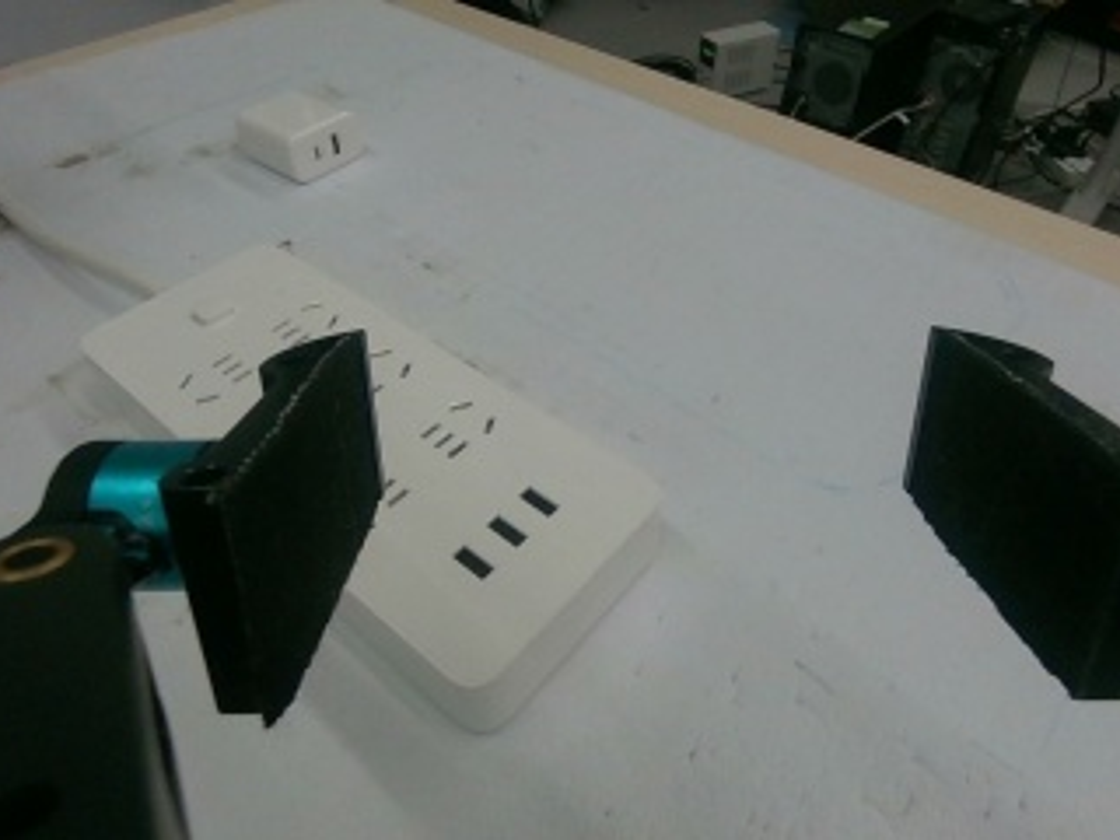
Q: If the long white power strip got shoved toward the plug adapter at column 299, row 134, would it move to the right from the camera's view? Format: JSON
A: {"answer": "no"}
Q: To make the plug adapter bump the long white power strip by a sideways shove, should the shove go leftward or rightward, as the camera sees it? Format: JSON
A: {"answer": "rightward"}
